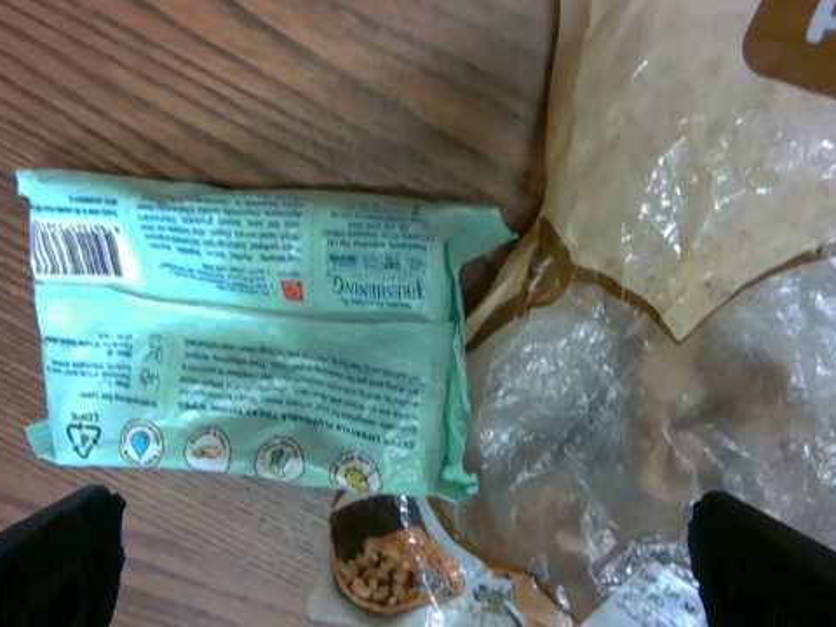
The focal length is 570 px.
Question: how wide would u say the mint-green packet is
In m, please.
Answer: approx. 0.068 meters

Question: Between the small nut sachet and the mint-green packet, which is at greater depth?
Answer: the small nut sachet

